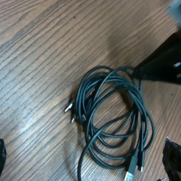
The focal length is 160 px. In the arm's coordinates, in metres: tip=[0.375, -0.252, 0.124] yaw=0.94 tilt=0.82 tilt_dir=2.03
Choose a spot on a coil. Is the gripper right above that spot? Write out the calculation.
Coil: at (113, 121)
Going straight down, the gripper lands at: (40, 139)
Error right in the picture ≈ 0.112 m
Error up in the picture ≈ 0.026 m
Picture right, in the arm's axes = (cos(yaw), sin(yaw)) = (cos(0.94), sin(0.94)) = (0.590, 0.808)
Picture up, in the arm's axes = (-sin(yaw), cos(yaw)) = (-0.808, 0.590)
Move = error right × picture right + error up × picture up = 0.112 × (0.590, 0.808) + 0.026 × (-0.808, 0.590) = (0.045, 0.106) m
New position = tip + move = (0.375, -0.252) + (0.045, 0.106) = (0.420, -0.146) m
Distance to move = √(0.045² + 0.106²) = 0.115 m
Lined up (within 0.02 m)? 0.115 ≥ 0.02, so no
